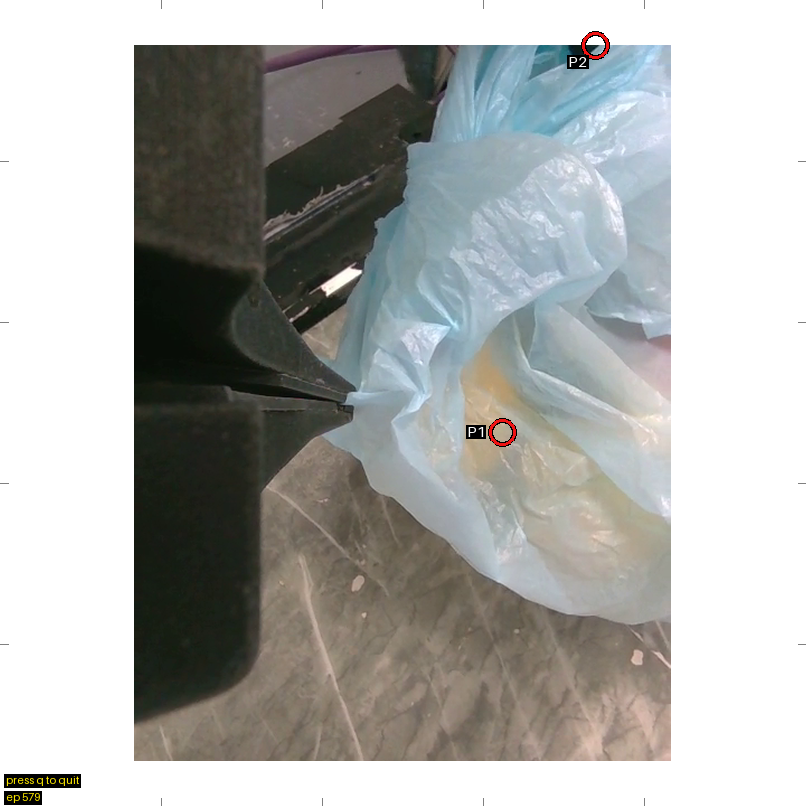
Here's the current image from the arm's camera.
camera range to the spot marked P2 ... 0.180 m.
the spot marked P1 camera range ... 0.168 m.
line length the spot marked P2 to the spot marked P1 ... 0.145 m.
